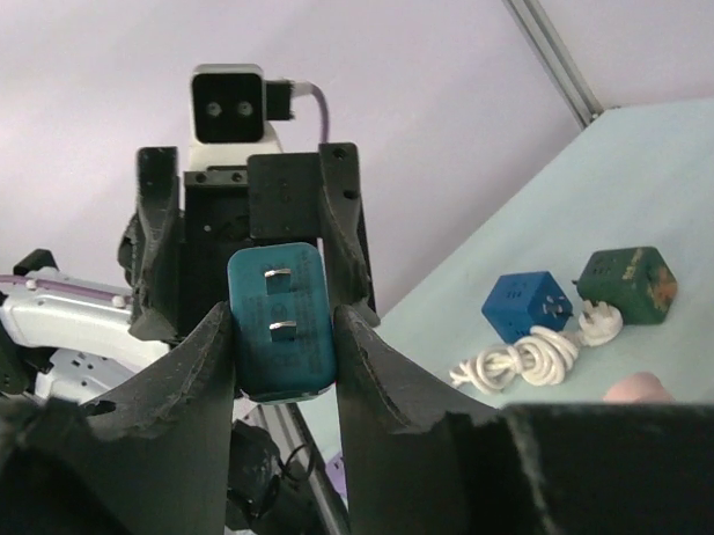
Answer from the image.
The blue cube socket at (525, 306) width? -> approximately 3.3 inches
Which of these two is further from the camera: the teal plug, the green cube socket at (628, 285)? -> the green cube socket
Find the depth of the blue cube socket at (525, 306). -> approximately 19.9 inches
